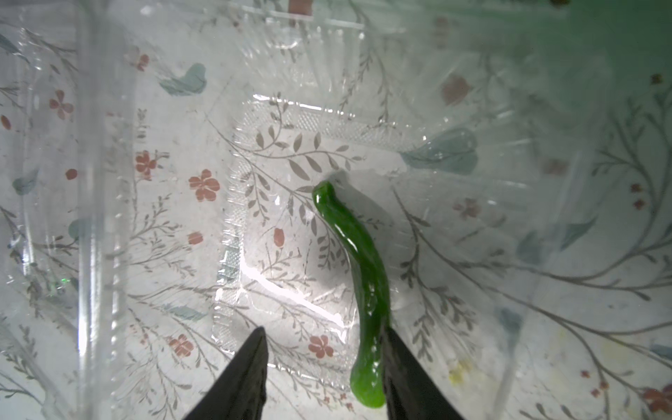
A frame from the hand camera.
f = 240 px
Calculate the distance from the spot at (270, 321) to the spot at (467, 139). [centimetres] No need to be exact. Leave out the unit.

13

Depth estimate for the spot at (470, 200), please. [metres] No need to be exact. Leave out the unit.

0.11

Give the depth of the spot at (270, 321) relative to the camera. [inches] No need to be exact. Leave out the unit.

5

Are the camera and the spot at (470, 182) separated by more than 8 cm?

yes

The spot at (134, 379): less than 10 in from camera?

yes

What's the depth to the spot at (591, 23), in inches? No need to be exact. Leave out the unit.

4

